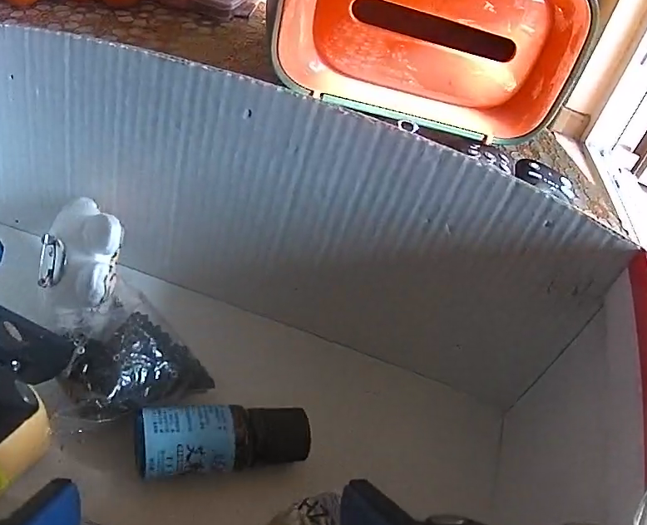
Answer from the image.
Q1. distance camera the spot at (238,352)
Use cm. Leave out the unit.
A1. 25.2

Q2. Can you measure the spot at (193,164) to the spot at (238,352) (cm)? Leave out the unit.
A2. 8.0

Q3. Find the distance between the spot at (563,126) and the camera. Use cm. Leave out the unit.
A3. 154.9

